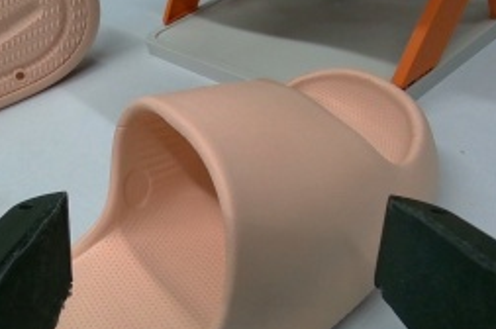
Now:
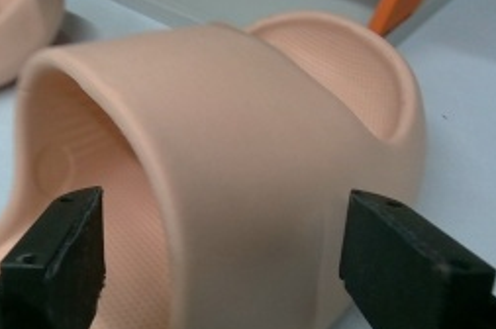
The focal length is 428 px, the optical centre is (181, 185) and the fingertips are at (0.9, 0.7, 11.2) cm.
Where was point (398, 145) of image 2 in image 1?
[409, 168]
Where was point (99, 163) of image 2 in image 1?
[168, 185]
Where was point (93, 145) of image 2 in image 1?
[165, 171]
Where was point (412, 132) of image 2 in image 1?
[421, 157]
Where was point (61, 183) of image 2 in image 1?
[142, 199]
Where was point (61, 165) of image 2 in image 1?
[142, 185]
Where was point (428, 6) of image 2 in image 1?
[448, 63]
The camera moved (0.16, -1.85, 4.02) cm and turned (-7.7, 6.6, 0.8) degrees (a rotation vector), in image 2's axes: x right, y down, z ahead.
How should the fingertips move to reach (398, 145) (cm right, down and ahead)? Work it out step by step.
In image 1: (409, 168)
Lens distortion: small
With the camera's turn undone = (409, 168) rotated by (7.7, -6.6, -0.8) degrees = (351, 109)
Shift in x = 351 - 398 = -47 px
Pixels from centre = 351 - 181 = 170 px
Depth = (focal length · move right - pixels from centre · move ahead) / shift = (428 · 0.16 - 170 · 4.02) / (-47) = (68.48 - 683.4) / (-47) = -614.92 / (-47) = 13.1 cm
Right of the camera = (x - centre x) · depth / focal length = (398 - 181) · 13.1 / 428 = 6.6 cm
Down from the camera = (y - centre y) · depth / focal length = (145 - 185) · 13.1 / 428 = -1.2 cm
Offset = (right, down, depth) - fingertips = (6.6, -1.2, 13.1) - (0.9, 0.7, 11.2) = (5.7, -1.9, 1.9) cm
If I closed now, would that point be between the fingertips? no
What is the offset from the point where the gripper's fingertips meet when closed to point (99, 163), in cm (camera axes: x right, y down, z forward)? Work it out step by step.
In image 1: (168, 185)
Lens distortion: small
With the camera's turn undone = (168, 185) rotated by (7.7, -6.6, -0.8) degrees = (117, 127)
Shift in y = 127 - 163 = -36 px
Pixels from centre = 127 - 185 = -58 px
Depth = (focal length · move down - pixels from centre · move ahead) / shift = (428 · (-1.85) - (-58) · 4.02) / (-36) = (-791.8 - (-233.16)) / (-36) = -558.64 / (-36) = 15.5 cm
Right of the camera = (x - centre x) · depth / focal length = (99 - 181) · 15.5 / 428 = -3.0 cm
Down from the camera = (y - centre y) · depth / focal length = (163 - 185) · 15.5 / 428 = -0.8 cm
Offset = (right, down, depth) - fingertips = (-3.0, -0.8, 15.5) - (0.9, 0.7, 11.2) = (-3.9, -1.5, 4.3) cm
If I closed now, would that point be between the fingertips? no
